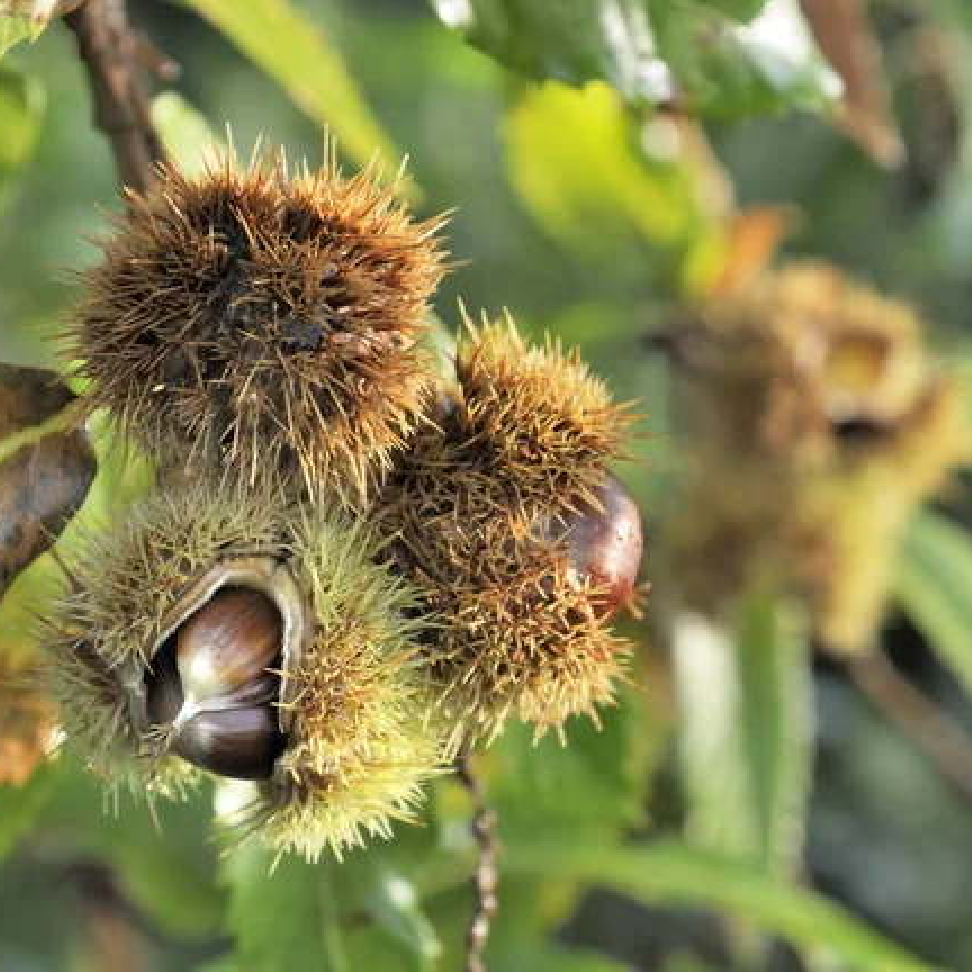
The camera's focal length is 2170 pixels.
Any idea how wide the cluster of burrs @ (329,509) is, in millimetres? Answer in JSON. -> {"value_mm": 85}
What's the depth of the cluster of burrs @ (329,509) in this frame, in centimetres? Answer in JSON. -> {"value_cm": 34.1}
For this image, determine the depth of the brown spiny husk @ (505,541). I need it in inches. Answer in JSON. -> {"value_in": 13.1}
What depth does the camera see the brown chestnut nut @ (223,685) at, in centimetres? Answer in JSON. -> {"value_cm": 32.6}
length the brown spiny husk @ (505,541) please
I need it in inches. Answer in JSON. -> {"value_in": 2.4}
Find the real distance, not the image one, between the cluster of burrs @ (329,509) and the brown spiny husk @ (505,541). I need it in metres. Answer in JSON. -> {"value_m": 0.029}
